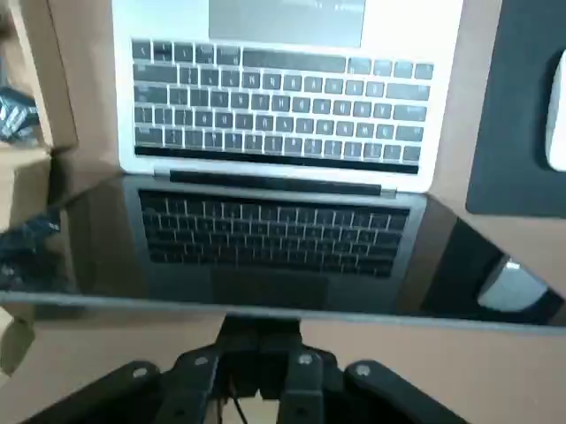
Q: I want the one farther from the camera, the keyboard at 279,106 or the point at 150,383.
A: keyboard at 279,106
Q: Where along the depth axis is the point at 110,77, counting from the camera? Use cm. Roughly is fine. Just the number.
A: 32
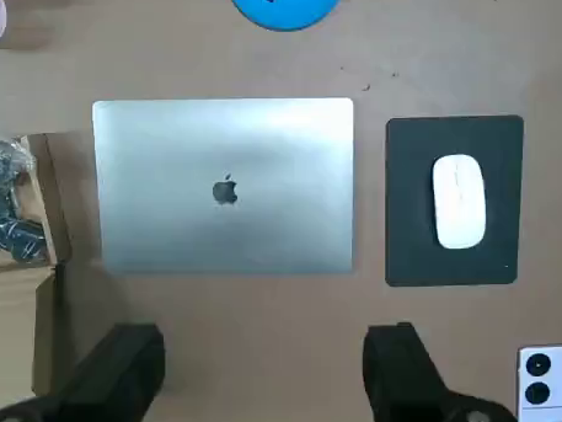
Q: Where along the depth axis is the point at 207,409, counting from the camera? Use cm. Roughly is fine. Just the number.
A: 64
